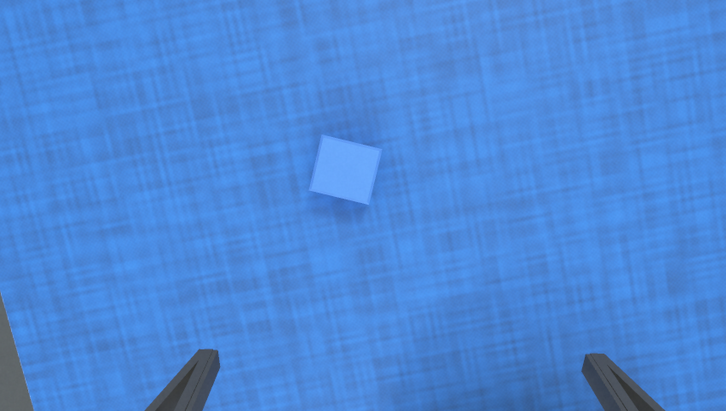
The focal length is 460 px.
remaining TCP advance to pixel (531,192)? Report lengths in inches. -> ~3.6 in
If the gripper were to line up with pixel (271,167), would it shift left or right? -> Left
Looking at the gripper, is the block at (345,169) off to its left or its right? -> Left
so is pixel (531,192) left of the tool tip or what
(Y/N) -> N
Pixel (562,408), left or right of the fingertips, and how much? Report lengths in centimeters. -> 8.2 cm right
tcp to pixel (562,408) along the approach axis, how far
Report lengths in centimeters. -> ~6.2 cm
